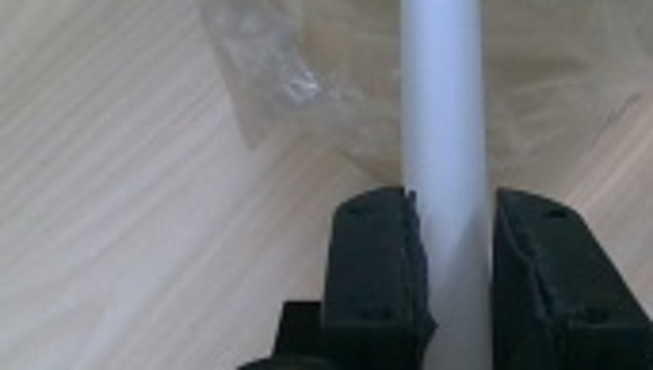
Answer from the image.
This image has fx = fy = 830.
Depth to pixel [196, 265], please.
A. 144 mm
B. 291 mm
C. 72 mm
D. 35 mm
B. 291 mm

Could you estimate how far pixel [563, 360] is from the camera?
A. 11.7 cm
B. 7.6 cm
B. 7.6 cm

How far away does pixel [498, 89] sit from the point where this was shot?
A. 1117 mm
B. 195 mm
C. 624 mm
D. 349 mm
B. 195 mm

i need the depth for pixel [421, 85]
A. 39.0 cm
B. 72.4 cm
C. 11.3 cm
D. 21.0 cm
C. 11.3 cm

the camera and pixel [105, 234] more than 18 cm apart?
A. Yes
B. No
A. Yes

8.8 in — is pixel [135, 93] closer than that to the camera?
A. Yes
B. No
B. No

